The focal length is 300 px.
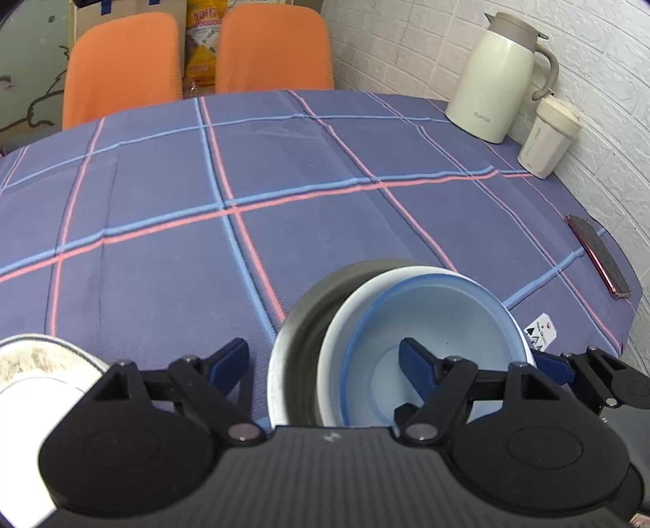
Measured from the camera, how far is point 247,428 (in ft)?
0.20

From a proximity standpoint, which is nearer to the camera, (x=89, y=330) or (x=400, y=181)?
(x=89, y=330)

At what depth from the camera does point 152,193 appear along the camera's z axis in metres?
0.23

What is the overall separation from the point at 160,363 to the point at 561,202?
57.2 centimetres

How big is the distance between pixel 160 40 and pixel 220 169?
0.64 meters

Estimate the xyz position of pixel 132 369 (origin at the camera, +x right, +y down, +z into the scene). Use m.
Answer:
(-0.067, 0.033, 0.080)

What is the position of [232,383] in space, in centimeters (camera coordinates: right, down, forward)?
(-4.2, 4.7, 11.4)

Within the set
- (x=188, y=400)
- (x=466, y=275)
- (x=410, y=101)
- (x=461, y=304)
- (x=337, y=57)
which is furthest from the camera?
(x=337, y=57)

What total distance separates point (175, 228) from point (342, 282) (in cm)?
14.9

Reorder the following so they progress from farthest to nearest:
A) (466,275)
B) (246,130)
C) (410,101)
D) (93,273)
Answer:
(410,101), (246,130), (466,275), (93,273)

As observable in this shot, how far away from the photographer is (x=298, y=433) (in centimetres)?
6.0

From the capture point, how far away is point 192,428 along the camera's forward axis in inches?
2.24

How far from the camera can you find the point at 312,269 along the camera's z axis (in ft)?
0.69

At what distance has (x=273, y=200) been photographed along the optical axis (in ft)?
0.81

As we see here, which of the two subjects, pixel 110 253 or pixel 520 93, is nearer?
pixel 110 253

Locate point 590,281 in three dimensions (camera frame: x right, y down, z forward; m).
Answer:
(0.325, 0.014, 0.283)

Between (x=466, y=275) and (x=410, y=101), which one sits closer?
(x=466, y=275)

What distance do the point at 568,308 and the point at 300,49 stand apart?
0.92 m

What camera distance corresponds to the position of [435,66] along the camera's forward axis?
630mm

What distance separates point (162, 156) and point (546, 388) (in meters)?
0.35

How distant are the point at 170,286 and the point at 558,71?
0.66 m

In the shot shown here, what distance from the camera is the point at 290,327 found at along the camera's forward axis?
12.2 cm

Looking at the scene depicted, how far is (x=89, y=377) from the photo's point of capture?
9.8 centimetres
